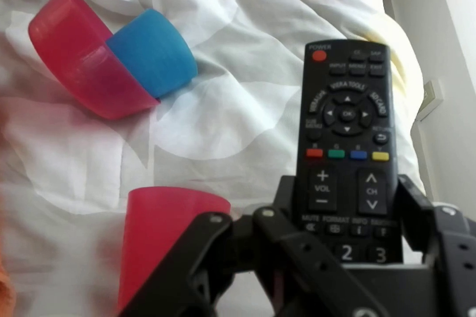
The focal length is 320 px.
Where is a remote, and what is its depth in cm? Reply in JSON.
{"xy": [347, 151], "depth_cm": 15.2}
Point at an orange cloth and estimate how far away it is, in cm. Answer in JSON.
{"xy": [6, 292], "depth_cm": 21.1}
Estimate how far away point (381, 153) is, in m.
0.150
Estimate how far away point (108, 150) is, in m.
0.295
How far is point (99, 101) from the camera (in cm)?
28.0
